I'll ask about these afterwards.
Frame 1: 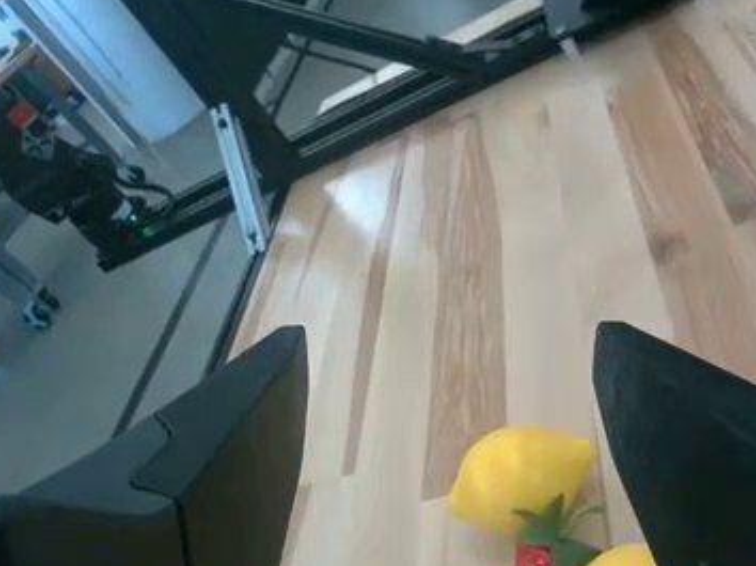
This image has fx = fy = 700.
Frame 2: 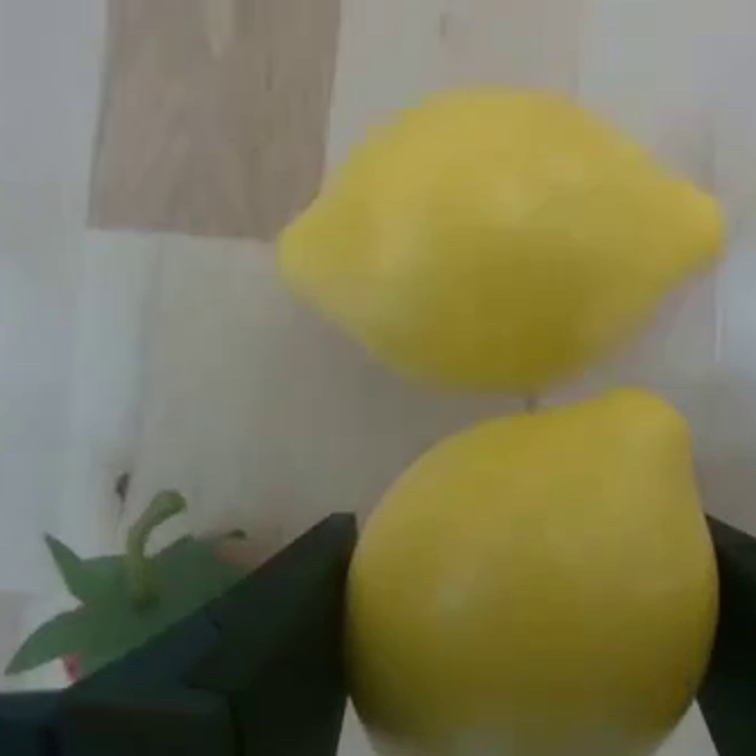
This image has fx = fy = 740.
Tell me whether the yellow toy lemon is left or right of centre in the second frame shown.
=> right
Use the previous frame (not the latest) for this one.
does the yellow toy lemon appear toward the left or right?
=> right
